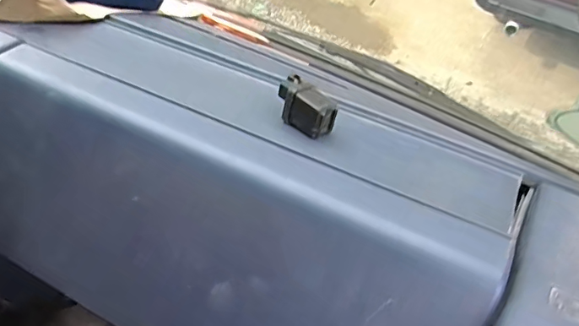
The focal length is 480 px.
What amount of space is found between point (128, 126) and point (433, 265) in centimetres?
22.7

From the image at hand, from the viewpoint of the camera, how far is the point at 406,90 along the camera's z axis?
0.573 m

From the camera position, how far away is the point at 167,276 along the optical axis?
0.348 meters

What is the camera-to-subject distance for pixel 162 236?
0.338m

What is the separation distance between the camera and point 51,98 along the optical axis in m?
0.370

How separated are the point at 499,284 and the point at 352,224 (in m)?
0.086

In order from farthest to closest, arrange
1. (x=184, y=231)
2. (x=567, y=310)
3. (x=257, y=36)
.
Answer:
1. (x=257, y=36)
2. (x=184, y=231)
3. (x=567, y=310)

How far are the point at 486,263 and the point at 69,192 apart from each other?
0.298m

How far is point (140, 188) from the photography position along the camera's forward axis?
13.52 inches

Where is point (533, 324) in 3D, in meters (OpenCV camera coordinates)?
(0.124, 0.082, 0.246)

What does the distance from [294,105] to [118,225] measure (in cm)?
15.6

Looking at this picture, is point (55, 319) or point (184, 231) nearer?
point (184, 231)

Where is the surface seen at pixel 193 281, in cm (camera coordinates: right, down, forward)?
(-6.7, 8.3, 33.6)

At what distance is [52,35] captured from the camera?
45.2 cm

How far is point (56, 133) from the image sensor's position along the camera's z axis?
37.0cm

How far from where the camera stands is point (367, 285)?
0.942 ft

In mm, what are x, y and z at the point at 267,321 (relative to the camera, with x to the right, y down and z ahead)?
(-14, 104, 318)

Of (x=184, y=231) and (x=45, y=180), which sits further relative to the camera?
(x=45, y=180)

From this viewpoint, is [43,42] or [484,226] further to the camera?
[43,42]

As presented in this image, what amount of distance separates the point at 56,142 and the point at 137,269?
116mm

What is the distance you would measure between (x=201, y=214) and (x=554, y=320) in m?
0.214

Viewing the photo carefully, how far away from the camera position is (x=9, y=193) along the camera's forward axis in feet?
1.320

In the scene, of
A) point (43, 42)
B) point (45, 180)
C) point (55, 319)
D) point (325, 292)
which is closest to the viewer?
point (325, 292)
